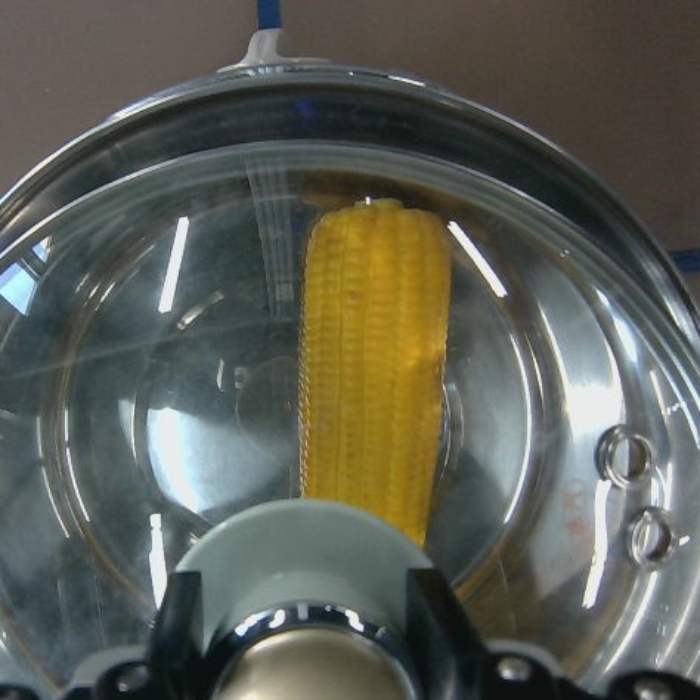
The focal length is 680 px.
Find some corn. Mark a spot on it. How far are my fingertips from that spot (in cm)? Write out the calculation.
Where the fingertips would meet: pixel (303, 606), depth ~ 16.0 cm
Corn: pixel (377, 272), depth ~ 21.8 cm
Forward = object depth - fingertip depth = 21.8 - 16.0 = 5.8 cm
Right of the fingertips ~ 2.8 cm
Down from the fingertips ~ -8.5 cm
Distance = sqrt(forward**2 + right**2 + down**2) = sqrt(5.8**2 + 2.8**2 + (-8.5)**2) = 10.7 cm
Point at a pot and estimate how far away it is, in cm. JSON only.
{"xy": [95, 405], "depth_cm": 26.5}
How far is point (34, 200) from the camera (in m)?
0.185
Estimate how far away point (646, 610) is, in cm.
20.3
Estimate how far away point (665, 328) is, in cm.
18.4
